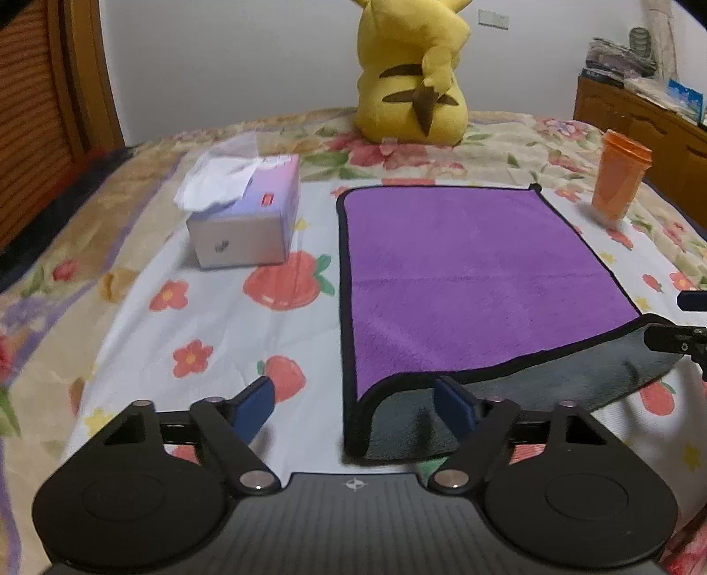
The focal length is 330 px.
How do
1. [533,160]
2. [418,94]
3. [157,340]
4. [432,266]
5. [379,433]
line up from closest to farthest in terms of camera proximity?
[379,433]
[157,340]
[432,266]
[418,94]
[533,160]

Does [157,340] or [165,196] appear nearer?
[157,340]

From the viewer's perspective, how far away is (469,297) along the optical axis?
0.257 m

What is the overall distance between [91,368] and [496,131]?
0.920 meters

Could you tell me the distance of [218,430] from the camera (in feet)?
0.258

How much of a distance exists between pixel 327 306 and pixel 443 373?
0.108 m

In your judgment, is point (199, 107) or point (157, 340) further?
point (199, 107)

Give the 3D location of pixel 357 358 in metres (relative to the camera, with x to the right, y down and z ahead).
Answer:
(0.000, 0.034, 0.217)

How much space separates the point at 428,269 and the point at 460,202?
0.147m

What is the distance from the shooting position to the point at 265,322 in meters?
0.244

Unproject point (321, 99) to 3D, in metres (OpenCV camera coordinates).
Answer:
(-0.174, -0.993, 1.347)

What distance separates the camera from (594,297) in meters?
0.256

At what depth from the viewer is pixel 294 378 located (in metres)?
0.208

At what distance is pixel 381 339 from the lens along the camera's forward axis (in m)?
0.227

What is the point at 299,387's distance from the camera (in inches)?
8.02

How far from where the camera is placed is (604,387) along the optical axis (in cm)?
17.7

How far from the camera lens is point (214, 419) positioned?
0.276 ft

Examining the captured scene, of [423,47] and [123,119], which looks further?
[123,119]

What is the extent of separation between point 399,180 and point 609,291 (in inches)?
11.89

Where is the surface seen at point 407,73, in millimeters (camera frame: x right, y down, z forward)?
(94, -443, 507)

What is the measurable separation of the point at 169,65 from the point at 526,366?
1816 mm

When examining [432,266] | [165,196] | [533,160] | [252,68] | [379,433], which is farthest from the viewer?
[252,68]

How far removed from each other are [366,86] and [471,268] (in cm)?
51.3
